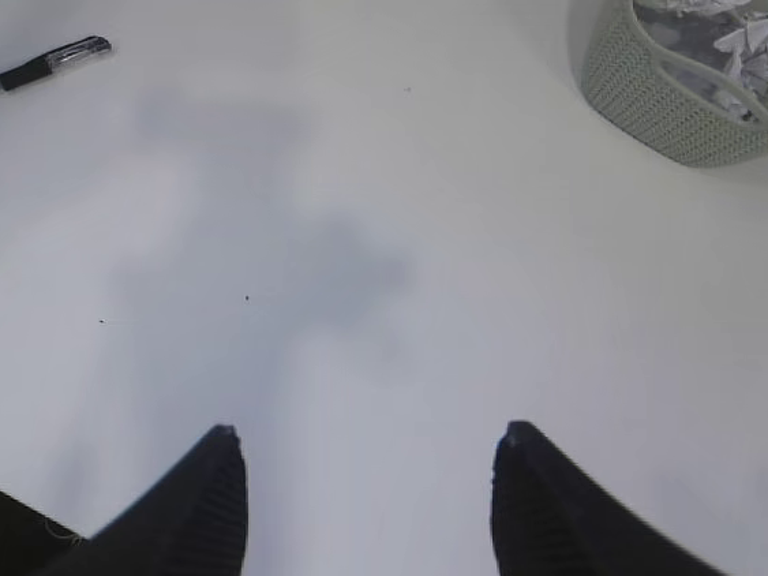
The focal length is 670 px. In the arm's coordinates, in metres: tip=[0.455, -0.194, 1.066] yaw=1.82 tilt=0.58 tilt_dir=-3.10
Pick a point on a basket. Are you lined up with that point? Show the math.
Basket: at (626, 85)
Spot straight below the gripper: (294, 408)
Gap right in the picture ≈ 0.207 m
Gap up in the picture ≈ 0.201 m
Picture right, in the arm's axes = (cos(yaw), sin(yaw)) = (cos(1.82), sin(1.82)) = (-0.247, 0.969)
Picture up, in the arm's axes = (-sin(yaw), cos(yaw)) = (-0.969, -0.247)
Move = gap right * picture right + gap up * picture up = 0.207 * (-0.247, 0.969) + 0.201 * (-0.969, -0.247) = (-0.246, 0.151) m
New position = tip + move = (0.455, -0.194) + (-0.246, 0.151) = (0.209, -0.043) m
Length of the move = sqrt((-0.246)^2 + 0.151^2) = 0.289 m
Lined up (within 0.02 m)? 0.289 >= 0.02, so no
